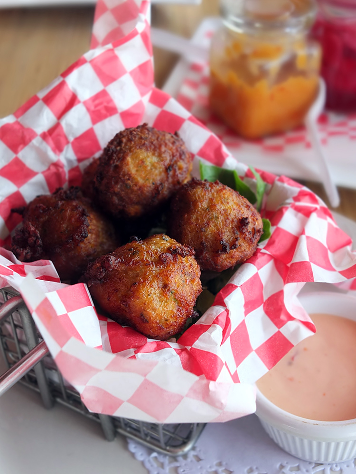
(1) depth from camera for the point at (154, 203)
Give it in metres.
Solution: 0.333 metres.
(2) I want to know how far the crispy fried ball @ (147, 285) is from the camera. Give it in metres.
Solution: 0.296 metres.
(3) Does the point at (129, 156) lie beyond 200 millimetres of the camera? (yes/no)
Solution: Yes.
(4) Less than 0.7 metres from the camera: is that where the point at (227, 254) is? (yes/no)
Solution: Yes.
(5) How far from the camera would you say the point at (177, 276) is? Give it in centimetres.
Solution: 29.8 centimetres.
